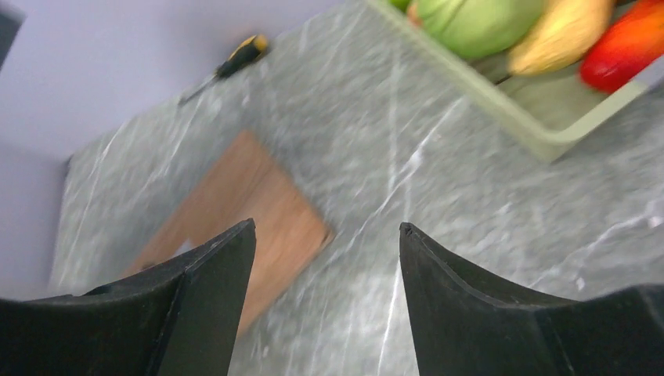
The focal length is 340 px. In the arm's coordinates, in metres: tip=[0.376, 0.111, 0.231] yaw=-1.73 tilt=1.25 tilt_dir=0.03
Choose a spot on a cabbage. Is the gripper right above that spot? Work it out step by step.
Cabbage: pixel (478, 27)
Where the gripper would land: (442, 269)
Error right in the image ≈ 0.070 m
Error up in the image ≈ 0.171 m
Image right, in the arm's axes = (cos(yaw), sin(yaw)) = (cos(-1.73), sin(-1.73)) = (-0.159, -0.987)
Image up, in the arm's axes = (-sin(yaw), cos(yaw)) = (0.987, -0.159)
Move = error right * image right + error up * image up = 0.070 * (-0.159, -0.987) + 0.171 * (0.987, -0.159) = (0.158, -0.096) m
Target = tip + move = (0.376, 0.111) + (0.158, -0.096) = (0.534, 0.015) m
Distance to move = sqrt(0.158^2 + (-0.096)^2) = 0.185 m
Lined up (within 0.02 m)? 0.185 >= 0.02, so no
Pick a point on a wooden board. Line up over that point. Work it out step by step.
Wooden board: pixel (245, 189)
Where the gripper would land: (442, 269)
Error right in the image ≈ -0.248 m
Error up in the image ≈ 0.113 m
Image right, in the arm's axes = (cos(yaw), sin(yaw)) = (cos(-1.73), sin(-1.73)) = (-0.159, -0.987)
Image up, in the arm's axes = (-sin(yaw), cos(yaw)) = (0.987, -0.159)
Move = error right * image right + error up * image up = -0.248 * (-0.159, -0.987) + 0.113 * (0.987, -0.159) = (0.151, 0.227) m
Target = tip + move = (0.376, 0.111) + (0.151, 0.227) = (0.527, 0.338) m
Distance to move = sqrt(0.151^2 + 0.227^2) = 0.273 m
Lined up before moving (within 0.02 m)? 0.273 >= 0.02, so no
